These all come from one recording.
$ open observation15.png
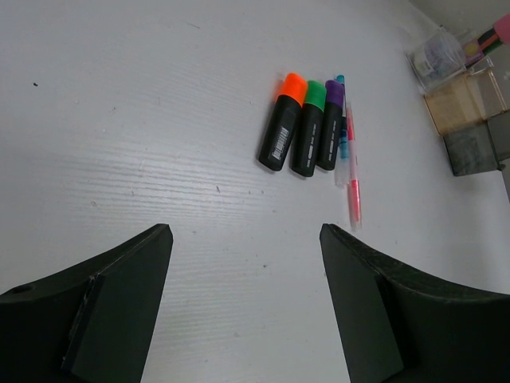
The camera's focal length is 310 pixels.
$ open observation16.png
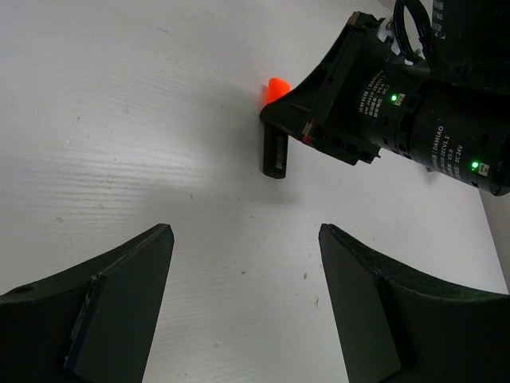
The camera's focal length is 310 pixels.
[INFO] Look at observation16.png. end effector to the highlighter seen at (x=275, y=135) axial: 148 mm.
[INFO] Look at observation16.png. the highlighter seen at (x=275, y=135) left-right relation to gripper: Right.
